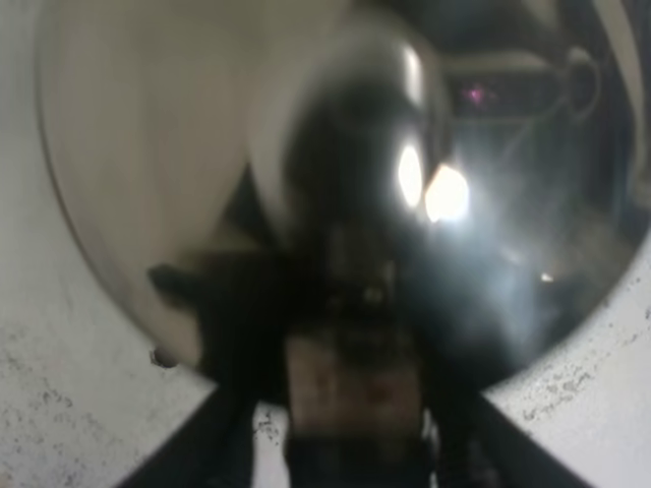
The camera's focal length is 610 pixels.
I'd like to know the distance between the point at (97,439) and the point at (1,380). (Unit: centimeters) A rough figure will do. Number only.
Answer: 3
Depth of the point at (28,185) from the viewer? (Unit: centimeters) A rough figure will do. Number only.
Answer: 17
What's the camera depth reading for the point at (97,439)? (Unit: centimeters) A rough figure will do. Number only.
Answer: 18
